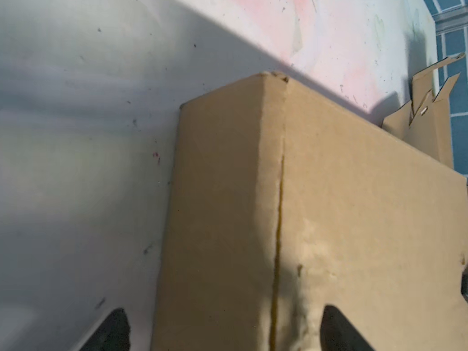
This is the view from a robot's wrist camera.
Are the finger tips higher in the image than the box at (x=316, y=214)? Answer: No.
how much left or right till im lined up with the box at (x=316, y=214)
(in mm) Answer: 37 millimetres right, more or less.
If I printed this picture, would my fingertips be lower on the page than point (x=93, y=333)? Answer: No.
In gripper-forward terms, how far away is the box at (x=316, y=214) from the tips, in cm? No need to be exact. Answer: The box at (x=316, y=214) is 3 centimetres ahead.
